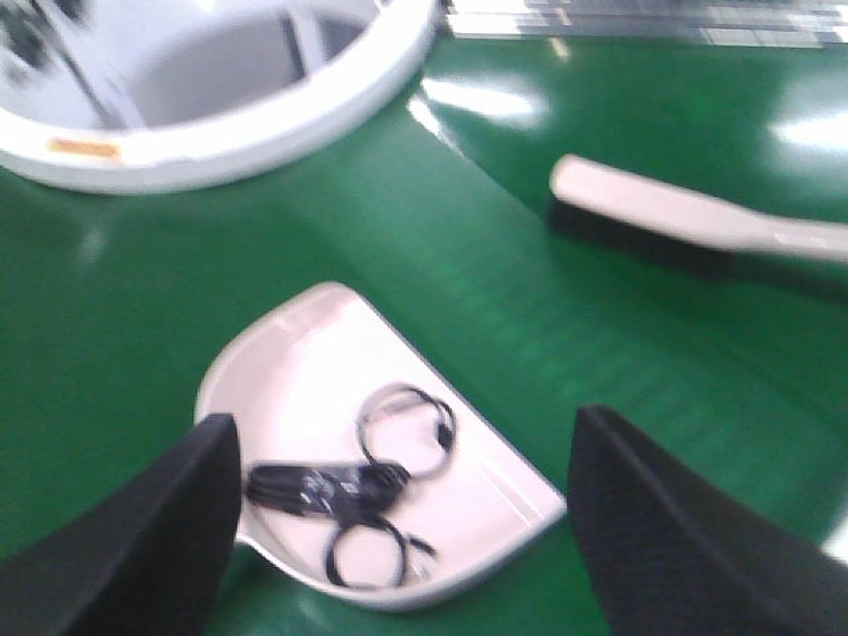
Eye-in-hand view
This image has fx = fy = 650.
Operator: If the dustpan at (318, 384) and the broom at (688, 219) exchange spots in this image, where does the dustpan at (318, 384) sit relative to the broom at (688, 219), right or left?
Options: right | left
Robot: right
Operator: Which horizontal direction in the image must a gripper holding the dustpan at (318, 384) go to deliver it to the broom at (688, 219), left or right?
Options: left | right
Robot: right
